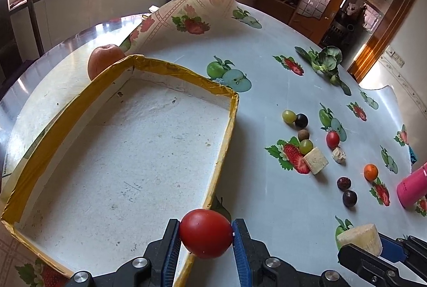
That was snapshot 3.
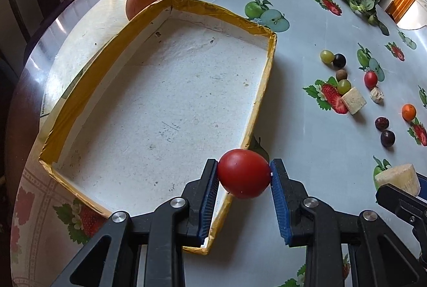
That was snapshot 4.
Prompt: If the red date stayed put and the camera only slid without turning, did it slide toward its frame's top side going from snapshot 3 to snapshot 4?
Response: no

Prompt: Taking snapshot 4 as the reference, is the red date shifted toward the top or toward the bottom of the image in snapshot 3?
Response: toward the bottom

